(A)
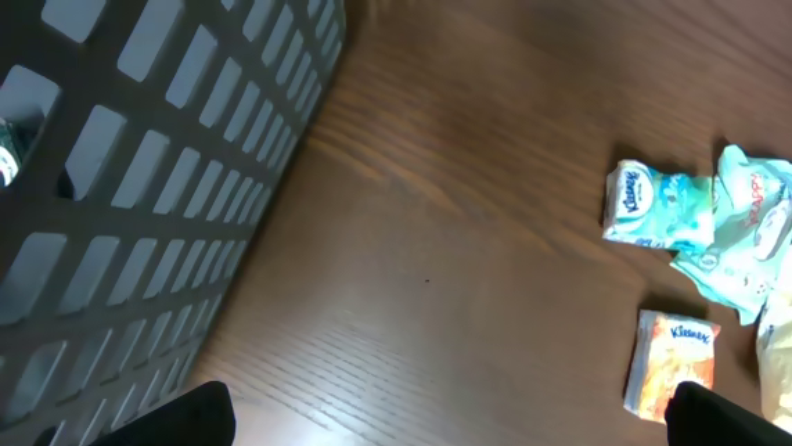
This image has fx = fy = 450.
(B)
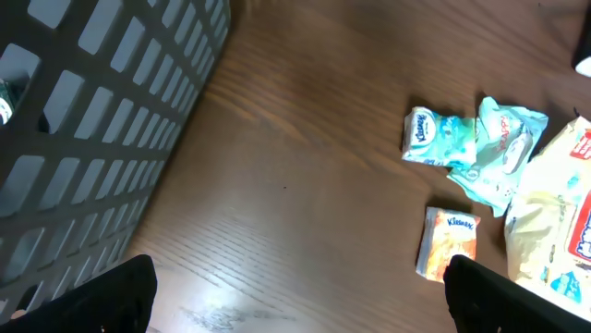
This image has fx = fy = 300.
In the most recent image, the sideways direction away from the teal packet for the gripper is left.
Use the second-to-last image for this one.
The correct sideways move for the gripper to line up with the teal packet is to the right.
